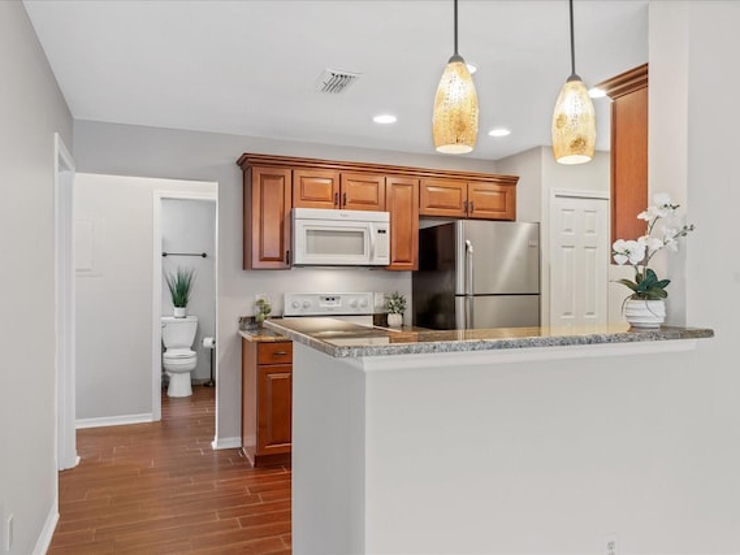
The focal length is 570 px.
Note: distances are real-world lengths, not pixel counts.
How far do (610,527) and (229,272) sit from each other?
3191 mm

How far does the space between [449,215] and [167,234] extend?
3544 millimetres

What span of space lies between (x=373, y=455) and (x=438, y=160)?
373 centimetres

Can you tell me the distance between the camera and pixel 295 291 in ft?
15.0

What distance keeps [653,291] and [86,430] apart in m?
4.57

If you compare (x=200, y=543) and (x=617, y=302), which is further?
(x=617, y=302)

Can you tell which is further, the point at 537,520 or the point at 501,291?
the point at 501,291

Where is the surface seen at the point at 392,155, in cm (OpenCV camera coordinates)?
(19, -104, 486)

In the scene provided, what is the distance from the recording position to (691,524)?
217 cm

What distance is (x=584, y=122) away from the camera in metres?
1.77

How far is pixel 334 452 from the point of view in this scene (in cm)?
189

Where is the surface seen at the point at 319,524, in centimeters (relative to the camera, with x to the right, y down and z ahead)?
(-18, 88, 202)

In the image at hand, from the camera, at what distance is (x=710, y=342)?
2217 mm

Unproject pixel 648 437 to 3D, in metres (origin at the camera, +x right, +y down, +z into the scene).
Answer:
(1.01, 0.58, 2.08)

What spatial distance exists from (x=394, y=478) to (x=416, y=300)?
322 cm

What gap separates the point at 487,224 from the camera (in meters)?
4.44

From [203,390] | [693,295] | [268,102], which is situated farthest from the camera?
[203,390]

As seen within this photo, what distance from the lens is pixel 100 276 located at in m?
5.08

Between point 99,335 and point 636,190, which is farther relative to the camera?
point 99,335

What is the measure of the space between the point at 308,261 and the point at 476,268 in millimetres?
1283

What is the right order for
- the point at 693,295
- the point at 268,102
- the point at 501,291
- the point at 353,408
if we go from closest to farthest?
the point at 353,408 < the point at 693,295 < the point at 268,102 < the point at 501,291

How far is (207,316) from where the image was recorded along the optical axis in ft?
22.2

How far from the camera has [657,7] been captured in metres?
2.32
